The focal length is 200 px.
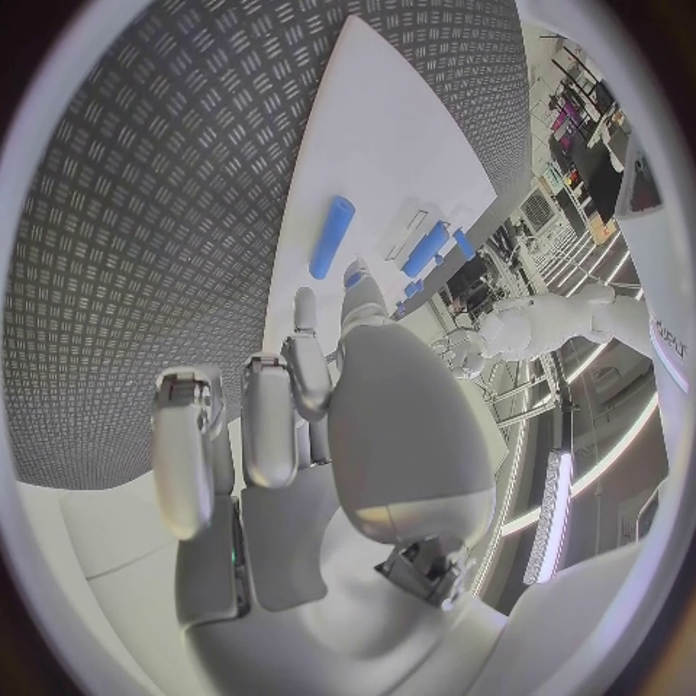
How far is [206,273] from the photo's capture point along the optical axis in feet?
0.315

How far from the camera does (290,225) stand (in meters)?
0.106

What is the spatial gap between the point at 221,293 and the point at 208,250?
0.034m

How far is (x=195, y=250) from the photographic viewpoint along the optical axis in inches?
3.16

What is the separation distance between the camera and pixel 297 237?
11.7cm

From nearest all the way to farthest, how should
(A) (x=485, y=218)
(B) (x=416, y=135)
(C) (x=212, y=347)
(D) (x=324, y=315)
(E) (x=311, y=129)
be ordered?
(E) (x=311, y=129) < (B) (x=416, y=135) < (C) (x=212, y=347) < (D) (x=324, y=315) < (A) (x=485, y=218)

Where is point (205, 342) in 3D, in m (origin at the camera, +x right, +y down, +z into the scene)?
(-0.114, -0.003, 0.141)

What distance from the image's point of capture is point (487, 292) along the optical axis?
1.659 m

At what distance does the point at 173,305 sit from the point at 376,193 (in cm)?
14.8

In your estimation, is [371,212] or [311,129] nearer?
[311,129]

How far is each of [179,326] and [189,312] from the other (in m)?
0.014

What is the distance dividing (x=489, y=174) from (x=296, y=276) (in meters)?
0.285

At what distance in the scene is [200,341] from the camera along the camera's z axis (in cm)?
13.6

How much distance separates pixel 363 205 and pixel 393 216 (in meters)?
0.045

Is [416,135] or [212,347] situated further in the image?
[212,347]

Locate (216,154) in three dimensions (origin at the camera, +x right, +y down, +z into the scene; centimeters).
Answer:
(-5.0, -6.2, 5.4)

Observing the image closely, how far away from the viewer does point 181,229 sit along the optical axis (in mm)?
67

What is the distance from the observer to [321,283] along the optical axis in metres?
0.178

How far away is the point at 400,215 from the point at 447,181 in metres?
0.062

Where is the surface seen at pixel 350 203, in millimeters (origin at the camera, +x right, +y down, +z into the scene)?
(6, -70, 107)

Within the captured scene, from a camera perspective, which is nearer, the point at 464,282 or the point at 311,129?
the point at 311,129

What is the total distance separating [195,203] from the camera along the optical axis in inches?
2.49

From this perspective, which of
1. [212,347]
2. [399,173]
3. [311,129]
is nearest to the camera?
[311,129]
